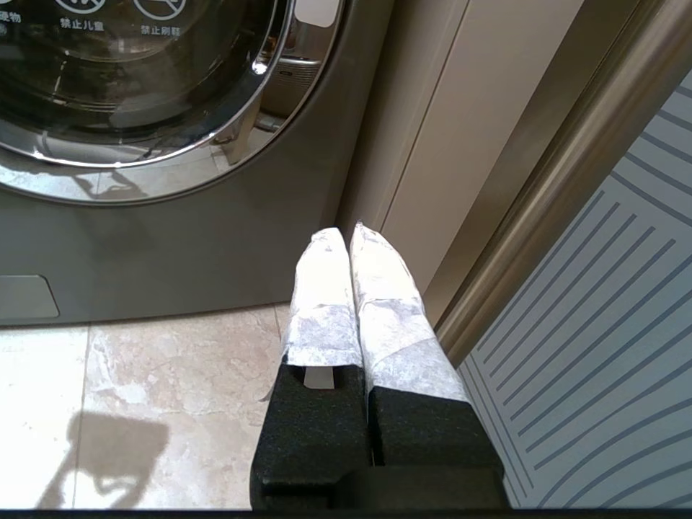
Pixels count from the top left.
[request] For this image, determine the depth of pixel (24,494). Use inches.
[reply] Looking through the camera, pixel (24,494) is about 22.7 inches away.
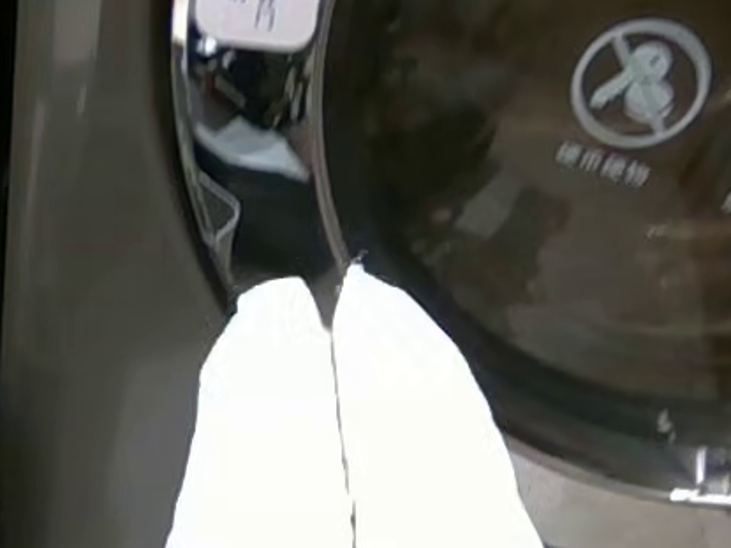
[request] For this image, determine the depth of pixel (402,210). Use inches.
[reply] Looking through the camera, pixel (402,210) is about 20.0 inches away.
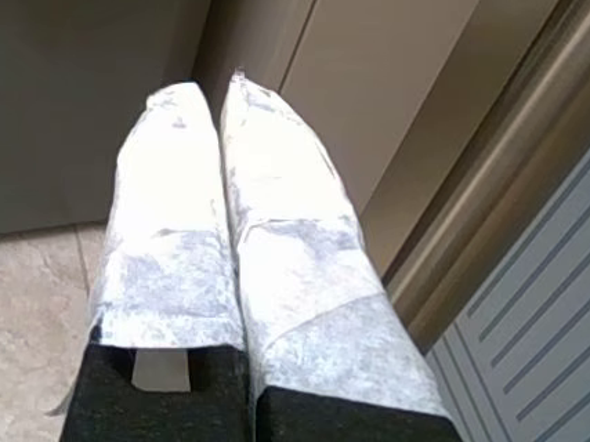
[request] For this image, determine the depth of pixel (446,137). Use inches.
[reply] Looking through the camera, pixel (446,137) is about 14.9 inches away.
